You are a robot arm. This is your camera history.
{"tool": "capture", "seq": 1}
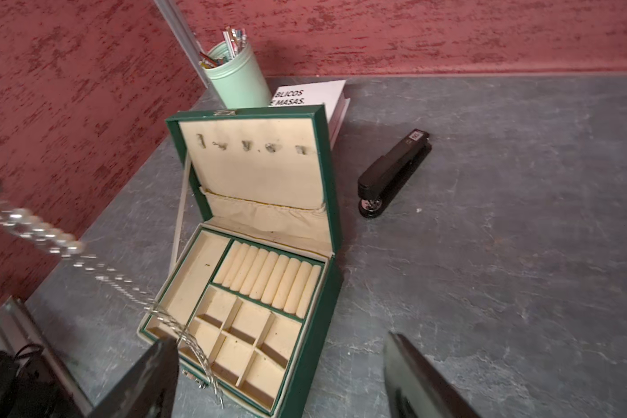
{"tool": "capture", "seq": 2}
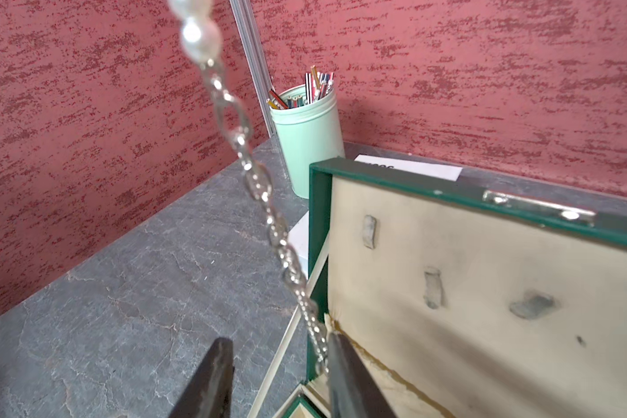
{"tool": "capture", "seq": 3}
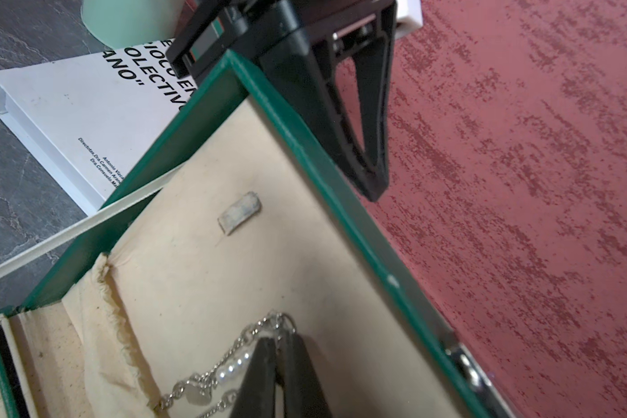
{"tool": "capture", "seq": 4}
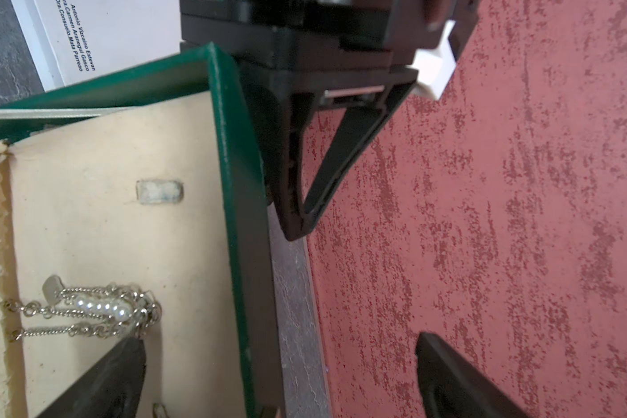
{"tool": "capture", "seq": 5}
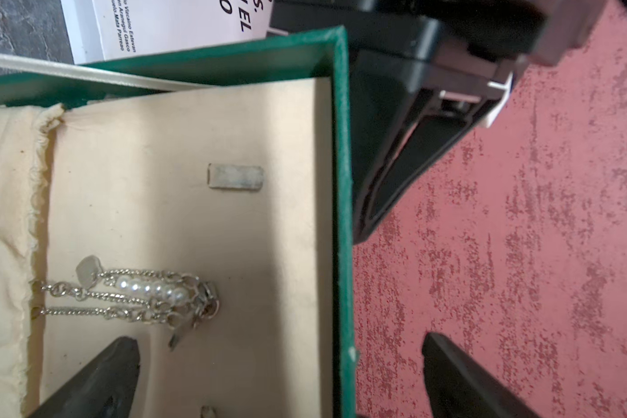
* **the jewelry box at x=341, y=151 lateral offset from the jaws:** 0.7 in to the right
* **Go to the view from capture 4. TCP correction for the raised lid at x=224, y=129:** 0.6 in to the left and 2.5 in up
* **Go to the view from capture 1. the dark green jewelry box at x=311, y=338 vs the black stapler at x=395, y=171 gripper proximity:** the dark green jewelry box
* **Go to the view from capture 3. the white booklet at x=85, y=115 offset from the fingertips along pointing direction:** 6.9 in
